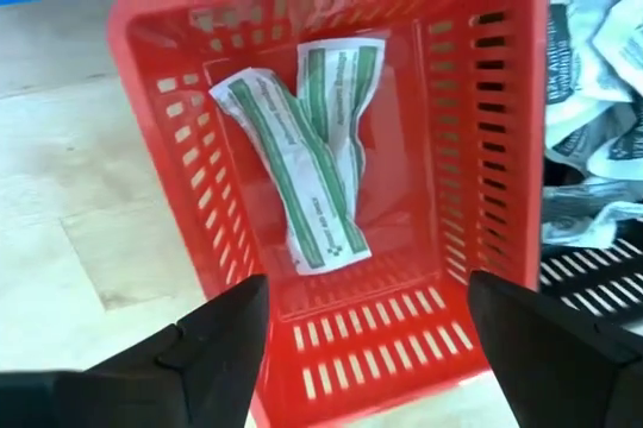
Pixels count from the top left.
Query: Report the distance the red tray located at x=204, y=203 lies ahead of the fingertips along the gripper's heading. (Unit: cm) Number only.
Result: 2
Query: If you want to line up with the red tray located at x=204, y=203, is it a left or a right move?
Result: left
